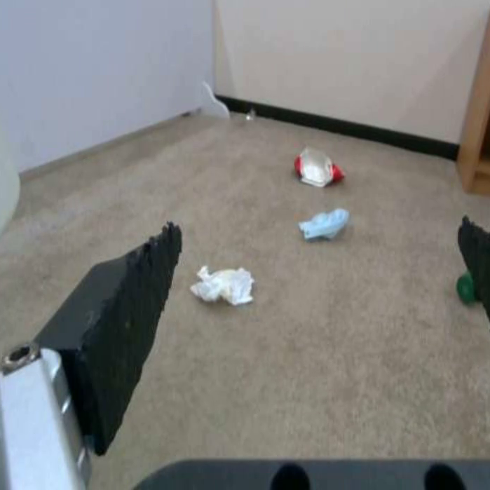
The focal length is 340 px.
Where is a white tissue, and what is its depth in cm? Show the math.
Pixel: (227, 284)
Edges: (195, 284), (251, 287)
Span in pixels = √((251 - 195)² + (287 - 284)²) = 56 px
Actual span ≈ 9.6 cm
Depth = focal length × actual span / span in pixels = 340 × 9.6 / 56 = 58.3 cm
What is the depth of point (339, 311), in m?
0.603
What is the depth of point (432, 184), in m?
1.155
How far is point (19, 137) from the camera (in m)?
0.831
